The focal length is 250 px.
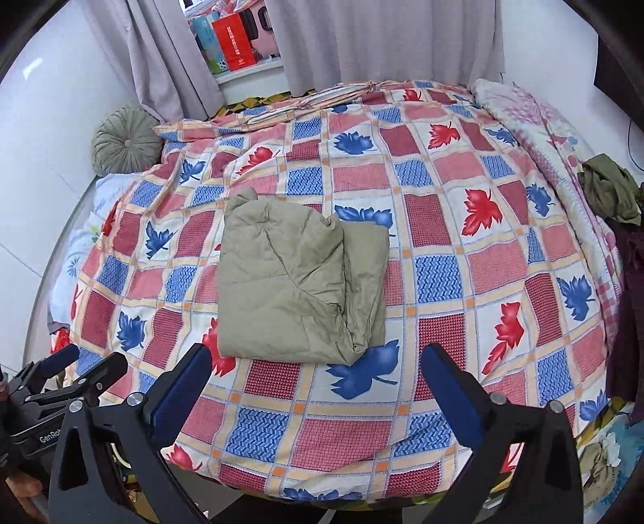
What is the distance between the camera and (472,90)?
2.378ft

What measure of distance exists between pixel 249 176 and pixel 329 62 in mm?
634

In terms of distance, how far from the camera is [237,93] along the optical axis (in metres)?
0.989

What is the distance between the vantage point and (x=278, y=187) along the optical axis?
0.638 m

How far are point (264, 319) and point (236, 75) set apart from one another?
122.3 centimetres

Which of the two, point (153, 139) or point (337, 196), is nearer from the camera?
point (337, 196)

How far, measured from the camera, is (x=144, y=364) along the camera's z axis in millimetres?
468

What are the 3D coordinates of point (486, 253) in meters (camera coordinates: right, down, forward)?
(0.367, -0.047, 0.442)

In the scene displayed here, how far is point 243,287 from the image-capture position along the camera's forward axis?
40.4cm

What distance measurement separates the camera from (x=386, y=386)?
0.377 m

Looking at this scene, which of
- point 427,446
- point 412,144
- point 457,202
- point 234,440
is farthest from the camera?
point 412,144

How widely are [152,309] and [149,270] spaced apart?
131mm

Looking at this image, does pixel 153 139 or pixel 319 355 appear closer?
pixel 319 355

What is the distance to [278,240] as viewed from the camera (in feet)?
1.386

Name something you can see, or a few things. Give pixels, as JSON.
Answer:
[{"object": "dark green garment", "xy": [608, 194]}]

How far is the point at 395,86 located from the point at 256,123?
0.585 m

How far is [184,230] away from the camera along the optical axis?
629 mm

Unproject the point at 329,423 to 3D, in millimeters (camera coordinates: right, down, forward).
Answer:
(24, 243, 357)
